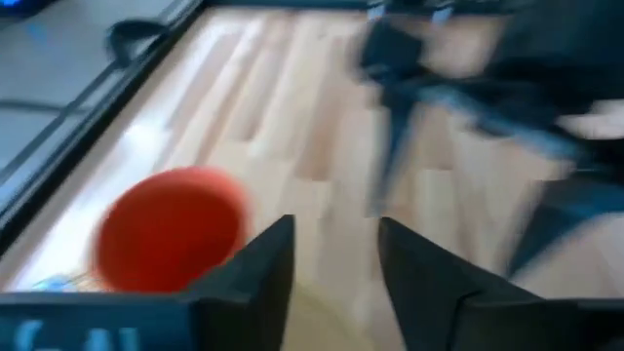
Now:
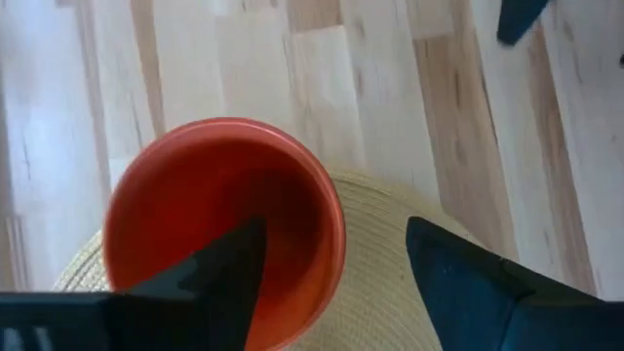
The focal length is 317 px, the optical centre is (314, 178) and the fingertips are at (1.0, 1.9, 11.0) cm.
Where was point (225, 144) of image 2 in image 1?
[204, 195]
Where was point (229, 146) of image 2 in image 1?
[206, 199]
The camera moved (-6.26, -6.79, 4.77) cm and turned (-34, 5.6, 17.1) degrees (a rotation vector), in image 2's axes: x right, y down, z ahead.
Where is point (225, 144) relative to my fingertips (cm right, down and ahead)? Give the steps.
Same point in image 1: (204, 195)
Lens distortion: small
With the camera's turn undone = (204, 195) rotated by (34, -5.6, -17.1) degrees = (131, 34)
Parallax in y = 34 - 144 = -110 px
Pixels from centre = 34 - 178 = -144 px
Depth = (focal length · move down - pixels from centre · move ahead) / parallax = (317 · (-6.79) - (-144) · 4.77) / (-110) = (-2152.43 - (-686.88)) / (-110) = -1465.55 / (-110) = 13.3 cm
Right of the camera = (x - centre x) · depth / focal length = (225 - 314) · 13.3 / 317 = -3.7 cm
Down from the camera = (y - centre y) · depth / focal length = (144 - 178) · 13.3 / 317 = -1.4 cm
Offset = (right, down, depth) - fingertips = (-3.7, -1.4, 13.3) - (1.0, 1.9, 11.0) = (-4.7, -3.3, 2.3) cm
Would closing now pinch that exact spot? no
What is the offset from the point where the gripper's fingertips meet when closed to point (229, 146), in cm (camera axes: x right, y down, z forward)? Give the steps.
Same point in image 1: (206, 199)
Lens distortion: small
With the camera's turn undone = (206, 199) rotated by (34, -5.6, -17.1) degrees = (136, 38)
Parallax in y = 38 - 146 = -108 px
Pixels from centre = 38 - 178 = -140 px
Depth = (focal length · move down - pixels from centre · move ahead) / parallax = (317 · (-6.79) - (-140) · 4.77) / (-108) = (-2152.43 - (-667.8)) / (-108) = -1484.63 / (-108) = 13.7 cm
Right of the camera = (x - centre x) · depth / focal length = (229 - 314) · 13.7 / 317 = -3.7 cm
Down from the camera = (y - centre y) · depth / focal length = (146 - 178) · 13.7 / 317 = -1.4 cm
Offset = (right, down, depth) - fingertips = (-3.7, -1.4, 13.7) - (1.0, 1.9, 11.0) = (-4.7, -3.3, 2.7) cm
Would closing now pinch that exact spot? no
